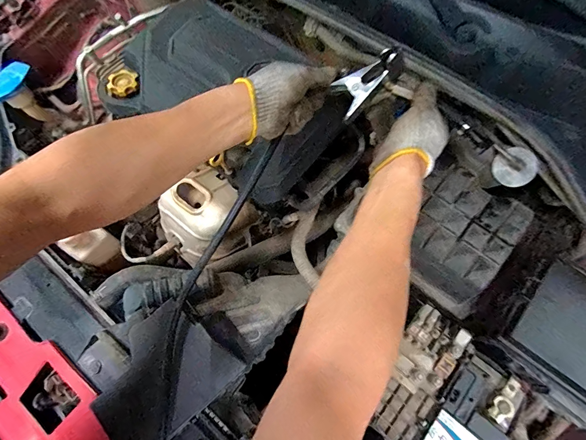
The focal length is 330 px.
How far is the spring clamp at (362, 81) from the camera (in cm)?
44.8
